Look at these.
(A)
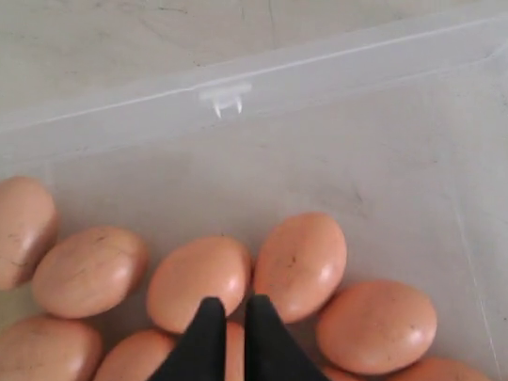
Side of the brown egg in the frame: left.
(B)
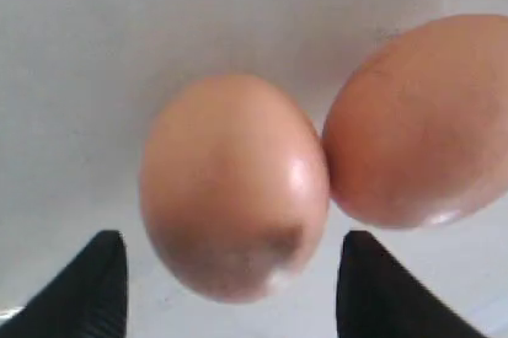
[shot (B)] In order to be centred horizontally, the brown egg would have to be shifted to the left.
